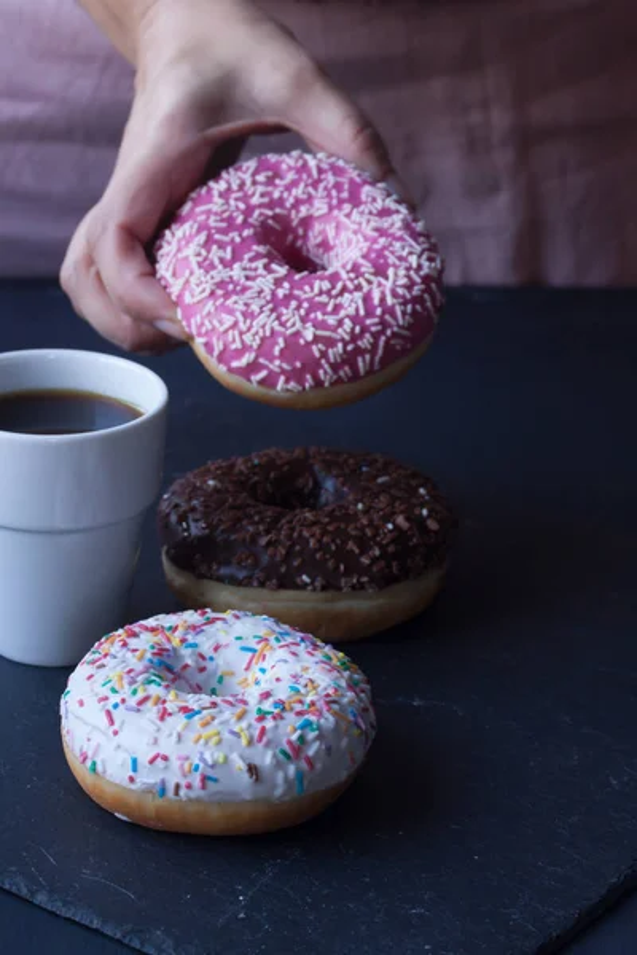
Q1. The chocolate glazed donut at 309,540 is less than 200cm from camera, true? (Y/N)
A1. Y

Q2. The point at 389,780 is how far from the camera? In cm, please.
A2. It's about 62.6cm away.

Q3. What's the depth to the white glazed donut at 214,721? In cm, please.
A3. The white glazed donut at 214,721 sits about 60.2cm away.

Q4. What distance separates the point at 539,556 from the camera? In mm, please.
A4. Approximately 760mm.

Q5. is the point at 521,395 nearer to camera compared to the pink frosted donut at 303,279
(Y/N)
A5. N

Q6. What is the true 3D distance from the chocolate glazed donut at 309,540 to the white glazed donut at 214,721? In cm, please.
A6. 10.4cm

